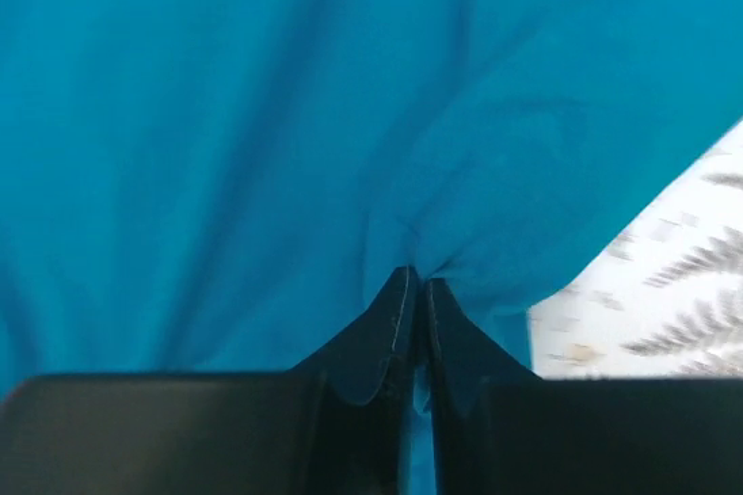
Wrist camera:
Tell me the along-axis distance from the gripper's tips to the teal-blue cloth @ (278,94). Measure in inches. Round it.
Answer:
About 3 in.
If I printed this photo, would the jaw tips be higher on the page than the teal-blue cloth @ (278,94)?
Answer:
No.
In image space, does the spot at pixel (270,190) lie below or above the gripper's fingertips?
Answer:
Above.
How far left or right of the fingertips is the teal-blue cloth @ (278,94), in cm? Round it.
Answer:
Left by 5 cm.
